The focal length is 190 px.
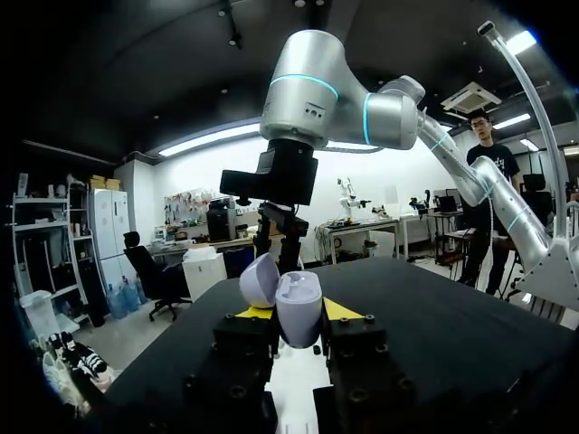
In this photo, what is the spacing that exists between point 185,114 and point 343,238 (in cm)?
361.0

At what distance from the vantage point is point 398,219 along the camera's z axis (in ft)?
8.06

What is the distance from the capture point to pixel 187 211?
3.01m

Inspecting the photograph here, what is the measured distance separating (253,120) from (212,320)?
9.741 feet

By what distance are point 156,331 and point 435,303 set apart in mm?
2312

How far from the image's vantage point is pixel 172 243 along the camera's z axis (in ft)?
8.51

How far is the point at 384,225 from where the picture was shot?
2.30 m

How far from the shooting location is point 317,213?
10.117 feet

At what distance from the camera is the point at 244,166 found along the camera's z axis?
305.5 cm

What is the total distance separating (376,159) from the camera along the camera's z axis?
3.10 m

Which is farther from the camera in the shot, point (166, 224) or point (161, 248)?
point (166, 224)

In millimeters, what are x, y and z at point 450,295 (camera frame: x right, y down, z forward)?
(321, 146, 303)

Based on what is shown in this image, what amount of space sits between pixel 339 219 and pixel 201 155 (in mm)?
2763

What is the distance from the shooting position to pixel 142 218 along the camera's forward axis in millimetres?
2583

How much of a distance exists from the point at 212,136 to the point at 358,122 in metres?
3.11

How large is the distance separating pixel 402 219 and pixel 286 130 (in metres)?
2.83

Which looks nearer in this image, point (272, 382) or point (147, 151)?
point (272, 382)

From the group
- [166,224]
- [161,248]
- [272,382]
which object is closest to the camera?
[272,382]

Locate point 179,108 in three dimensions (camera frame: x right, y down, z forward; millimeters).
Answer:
(-2175, -2100, 2354)

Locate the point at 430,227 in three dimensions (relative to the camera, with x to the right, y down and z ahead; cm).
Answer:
(242.7, -0.7, 306.5)

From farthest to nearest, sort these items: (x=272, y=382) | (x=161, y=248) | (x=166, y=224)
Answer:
1. (x=166, y=224)
2. (x=161, y=248)
3. (x=272, y=382)

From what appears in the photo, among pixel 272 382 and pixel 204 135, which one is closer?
pixel 272 382

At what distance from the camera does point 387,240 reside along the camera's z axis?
269.7cm
